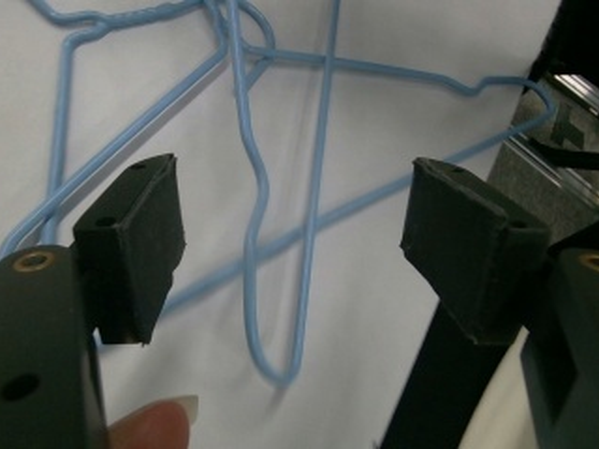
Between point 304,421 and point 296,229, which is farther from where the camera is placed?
point 296,229

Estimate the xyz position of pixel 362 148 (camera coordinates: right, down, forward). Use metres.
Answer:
(0.033, -0.040, 0.219)

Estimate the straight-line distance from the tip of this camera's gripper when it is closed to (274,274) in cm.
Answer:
7.6

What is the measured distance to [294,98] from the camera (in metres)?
0.212

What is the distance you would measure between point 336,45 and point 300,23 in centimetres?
2.4

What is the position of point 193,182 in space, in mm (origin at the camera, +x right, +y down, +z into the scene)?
(-47, -19, 177)

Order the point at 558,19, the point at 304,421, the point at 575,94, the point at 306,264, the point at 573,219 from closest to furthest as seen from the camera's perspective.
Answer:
the point at 304,421, the point at 306,264, the point at 558,19, the point at 573,219, the point at 575,94

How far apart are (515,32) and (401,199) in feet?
0.603

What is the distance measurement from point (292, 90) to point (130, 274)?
0.161 m

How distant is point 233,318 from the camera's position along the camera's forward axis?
16.6 cm

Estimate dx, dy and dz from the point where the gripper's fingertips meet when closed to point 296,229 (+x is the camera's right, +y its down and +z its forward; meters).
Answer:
(0.001, 0.007, 0.082)

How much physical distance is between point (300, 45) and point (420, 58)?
8.1 cm

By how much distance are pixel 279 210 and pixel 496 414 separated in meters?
0.136

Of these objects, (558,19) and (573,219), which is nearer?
(558,19)

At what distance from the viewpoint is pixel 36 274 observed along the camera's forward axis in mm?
70

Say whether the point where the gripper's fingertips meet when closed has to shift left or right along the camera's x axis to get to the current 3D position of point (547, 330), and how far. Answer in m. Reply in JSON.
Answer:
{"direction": "right", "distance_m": 0.049}

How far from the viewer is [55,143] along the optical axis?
0.158 metres

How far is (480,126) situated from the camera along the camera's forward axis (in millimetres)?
259

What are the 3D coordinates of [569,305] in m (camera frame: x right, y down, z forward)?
(0.045, 0.014, 0.071)

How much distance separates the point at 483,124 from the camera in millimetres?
261

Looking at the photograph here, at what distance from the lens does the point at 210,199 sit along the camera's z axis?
7.00 inches

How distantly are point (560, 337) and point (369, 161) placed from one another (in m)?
0.153

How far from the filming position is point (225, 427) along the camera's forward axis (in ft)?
0.499

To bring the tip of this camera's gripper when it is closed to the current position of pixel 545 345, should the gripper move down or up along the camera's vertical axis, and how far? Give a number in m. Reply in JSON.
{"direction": "down", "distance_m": 0.027}

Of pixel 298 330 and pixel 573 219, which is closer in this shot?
pixel 298 330

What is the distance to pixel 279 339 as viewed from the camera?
6.72 inches

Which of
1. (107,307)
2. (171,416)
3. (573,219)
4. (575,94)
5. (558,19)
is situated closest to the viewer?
(107,307)
